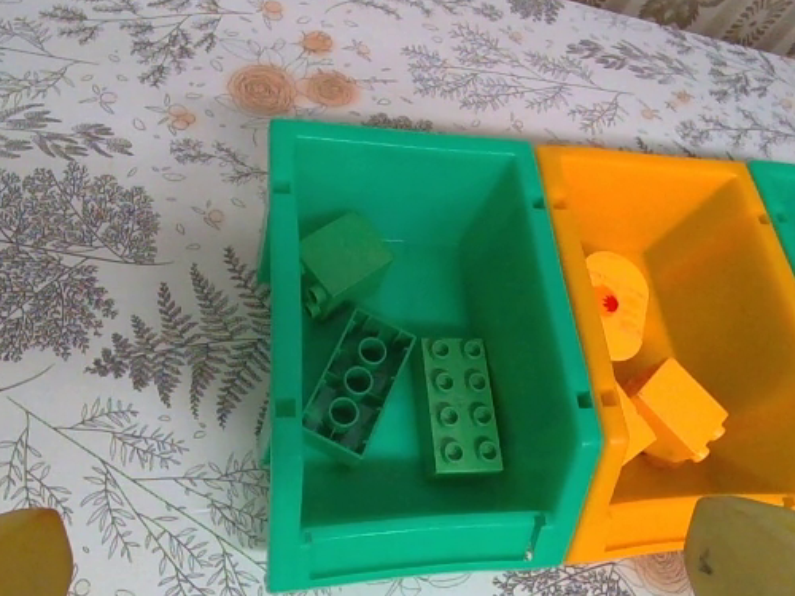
Suppose the photo is turned upside down. Does the green brick @ (371,353) end up nearer the top than the green lego @ (347,258)?
(A) no
(B) yes

(B) yes

To push the orange bin @ (729,313) off the farther of the photo's left and right edges, which side of it do I poke, left or right?
(A) left
(B) right

(B) right

